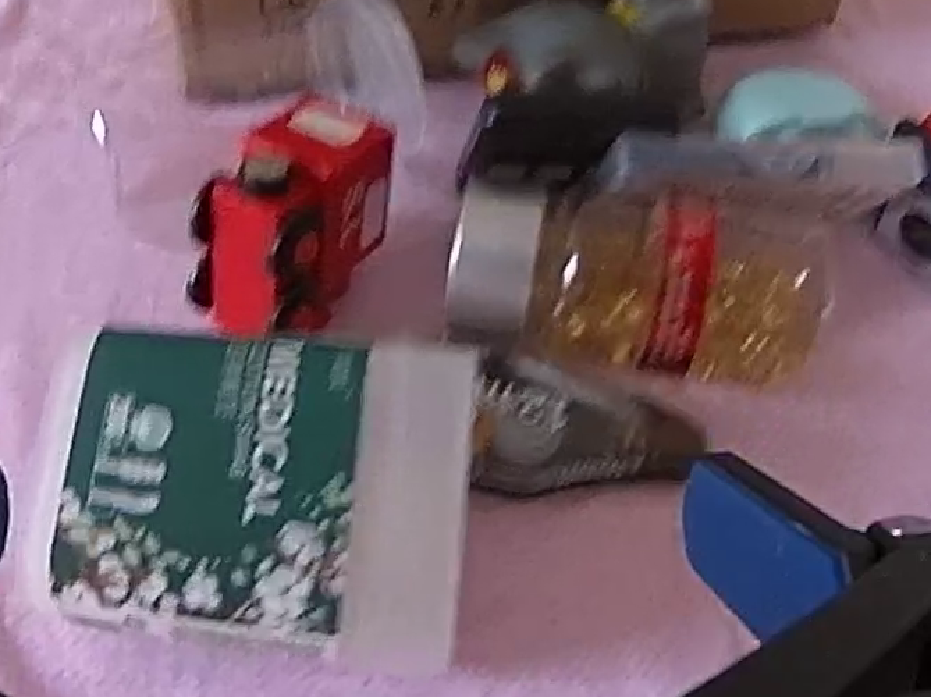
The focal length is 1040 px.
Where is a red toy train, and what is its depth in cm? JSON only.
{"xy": [285, 226], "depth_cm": 23.0}
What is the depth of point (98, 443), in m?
0.188
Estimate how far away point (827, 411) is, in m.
0.245
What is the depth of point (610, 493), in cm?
23.0
